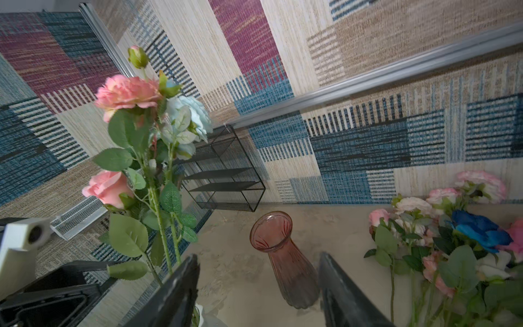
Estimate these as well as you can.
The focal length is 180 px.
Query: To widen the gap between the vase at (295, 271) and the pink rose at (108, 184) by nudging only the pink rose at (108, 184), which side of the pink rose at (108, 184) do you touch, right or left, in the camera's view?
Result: right
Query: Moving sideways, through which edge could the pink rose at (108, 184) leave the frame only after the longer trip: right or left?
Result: right
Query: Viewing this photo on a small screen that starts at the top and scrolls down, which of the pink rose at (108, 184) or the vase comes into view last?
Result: the vase
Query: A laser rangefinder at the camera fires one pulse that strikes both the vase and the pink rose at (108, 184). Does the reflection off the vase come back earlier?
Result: no
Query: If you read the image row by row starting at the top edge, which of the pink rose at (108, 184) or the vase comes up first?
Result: the pink rose
